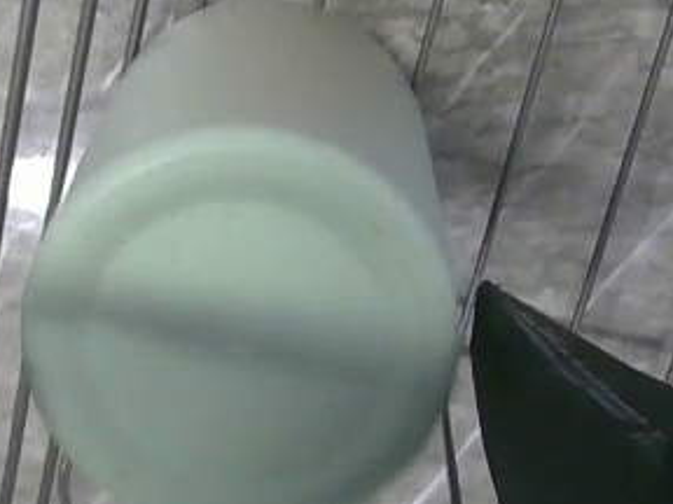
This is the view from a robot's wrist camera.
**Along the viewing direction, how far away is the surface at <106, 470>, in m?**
about 0.128 metres

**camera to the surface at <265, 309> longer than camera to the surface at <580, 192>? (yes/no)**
no

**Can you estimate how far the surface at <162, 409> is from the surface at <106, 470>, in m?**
about 0.013 metres

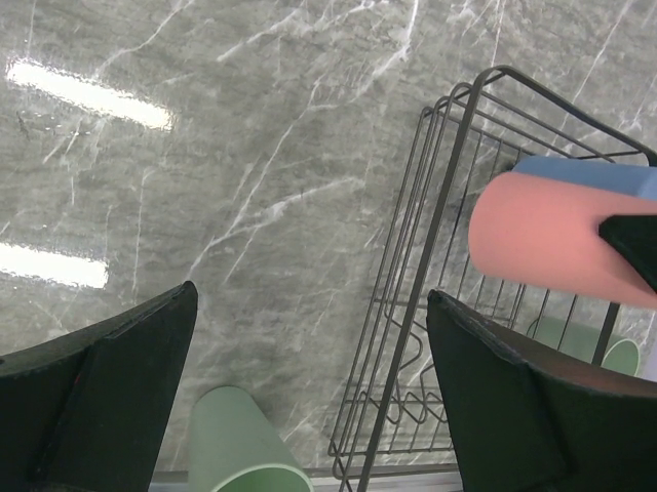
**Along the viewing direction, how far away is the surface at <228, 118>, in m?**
about 0.330 metres

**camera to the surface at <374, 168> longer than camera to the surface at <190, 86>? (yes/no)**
yes

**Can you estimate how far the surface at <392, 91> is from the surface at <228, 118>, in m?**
about 0.161 metres

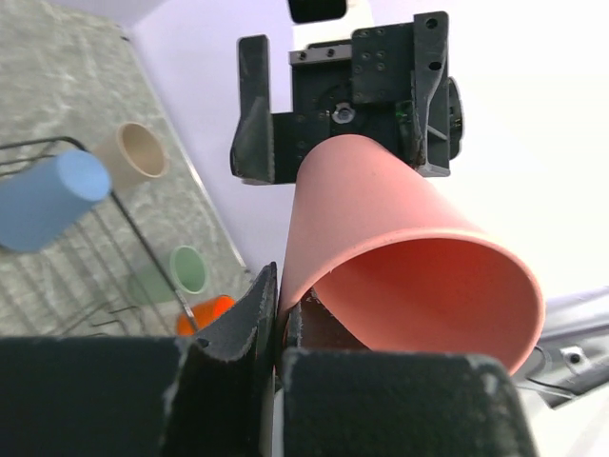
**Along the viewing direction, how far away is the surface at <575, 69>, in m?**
about 0.711 metres

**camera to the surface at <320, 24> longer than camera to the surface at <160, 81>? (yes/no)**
no

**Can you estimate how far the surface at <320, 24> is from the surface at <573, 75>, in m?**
about 0.691 metres

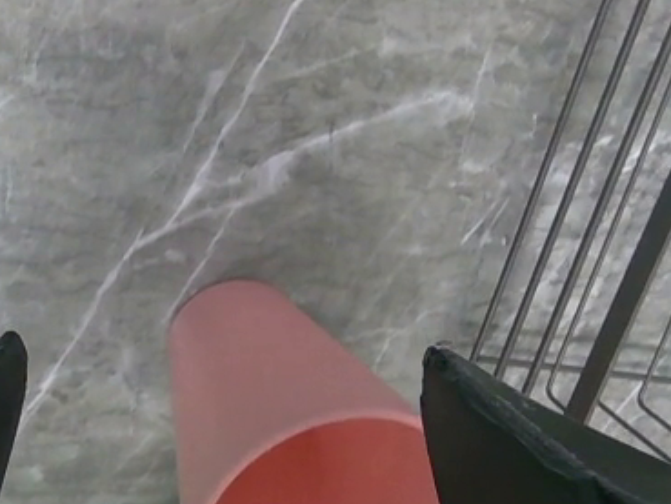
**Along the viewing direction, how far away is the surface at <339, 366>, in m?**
about 0.224 metres

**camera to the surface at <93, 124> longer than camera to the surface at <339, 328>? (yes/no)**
no

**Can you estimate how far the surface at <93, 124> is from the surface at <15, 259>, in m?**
about 0.062 metres

